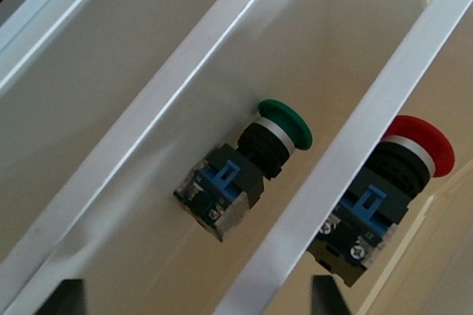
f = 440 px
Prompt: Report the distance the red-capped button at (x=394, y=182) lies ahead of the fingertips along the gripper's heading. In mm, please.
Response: I'd say 54 millimeters.

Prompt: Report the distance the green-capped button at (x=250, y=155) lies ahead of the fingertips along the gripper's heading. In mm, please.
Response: I'd say 97 millimeters.

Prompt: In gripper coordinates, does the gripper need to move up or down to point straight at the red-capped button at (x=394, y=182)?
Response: It's up.

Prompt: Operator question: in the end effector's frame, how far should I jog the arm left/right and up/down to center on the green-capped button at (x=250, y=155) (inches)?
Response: It's 1.0 inches right and 1.4 inches up.

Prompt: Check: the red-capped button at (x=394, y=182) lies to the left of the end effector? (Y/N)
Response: N

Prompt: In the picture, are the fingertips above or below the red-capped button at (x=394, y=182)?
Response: In the picture, the fingertips are below the red-capped button at (x=394, y=182).

